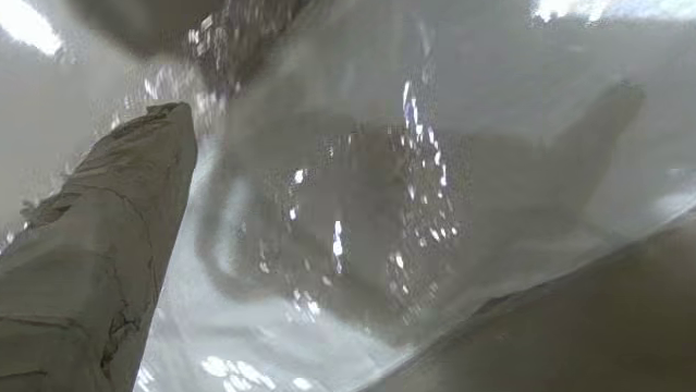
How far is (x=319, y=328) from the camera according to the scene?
0.21 metres

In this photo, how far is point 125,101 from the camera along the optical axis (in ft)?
0.60

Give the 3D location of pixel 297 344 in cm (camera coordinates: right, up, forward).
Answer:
(-1.5, -4.4, 21.3)

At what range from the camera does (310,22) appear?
15.1cm

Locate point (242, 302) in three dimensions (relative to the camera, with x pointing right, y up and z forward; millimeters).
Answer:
(-30, -30, 204)

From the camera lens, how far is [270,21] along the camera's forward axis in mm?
160

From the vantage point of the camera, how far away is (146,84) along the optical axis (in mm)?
178

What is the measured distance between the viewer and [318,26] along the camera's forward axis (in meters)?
0.15

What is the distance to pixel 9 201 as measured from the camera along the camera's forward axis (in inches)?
8.14

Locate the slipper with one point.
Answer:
(577, 59)

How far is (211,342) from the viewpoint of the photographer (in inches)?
8.62
